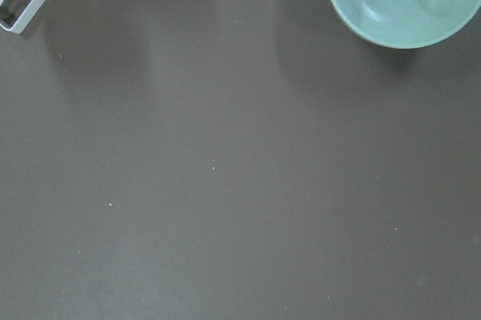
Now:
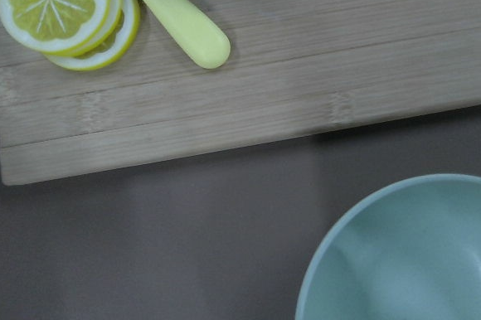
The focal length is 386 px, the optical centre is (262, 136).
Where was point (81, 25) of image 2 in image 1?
out of view
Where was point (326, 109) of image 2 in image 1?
out of view
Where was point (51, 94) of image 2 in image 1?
out of view
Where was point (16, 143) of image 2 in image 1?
out of view
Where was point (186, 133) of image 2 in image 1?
out of view
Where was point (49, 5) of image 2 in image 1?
out of view
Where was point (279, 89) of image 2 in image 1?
out of view
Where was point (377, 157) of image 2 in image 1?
out of view
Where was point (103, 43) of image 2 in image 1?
out of view
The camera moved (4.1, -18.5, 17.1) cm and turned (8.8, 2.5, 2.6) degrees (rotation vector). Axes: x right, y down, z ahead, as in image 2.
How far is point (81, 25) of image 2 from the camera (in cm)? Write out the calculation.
Same point in image 1: out of view, so can't triangulate
Estimated depth: about 19.8 cm
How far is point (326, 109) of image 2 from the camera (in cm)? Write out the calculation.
Same point in image 1: out of view, so can't triangulate
Estimated depth: about 21.0 cm
